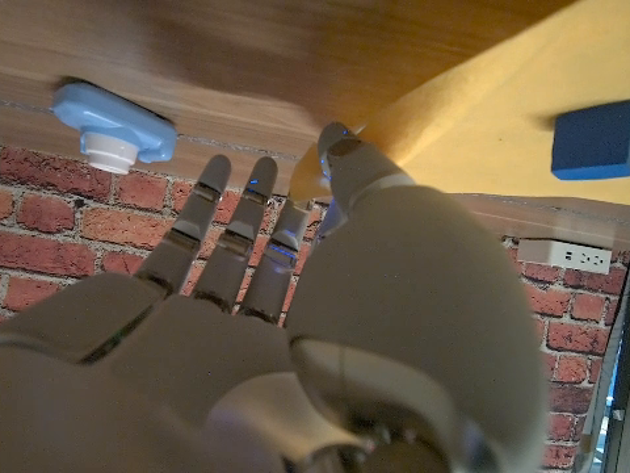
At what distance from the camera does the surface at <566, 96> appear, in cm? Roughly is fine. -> 15
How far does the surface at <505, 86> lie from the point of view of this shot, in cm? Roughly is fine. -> 14
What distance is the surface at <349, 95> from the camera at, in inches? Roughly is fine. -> 7
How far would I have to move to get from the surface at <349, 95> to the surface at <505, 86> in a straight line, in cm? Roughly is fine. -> 7
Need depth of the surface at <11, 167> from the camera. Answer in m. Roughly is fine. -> 0.45
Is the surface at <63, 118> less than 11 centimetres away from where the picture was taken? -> no
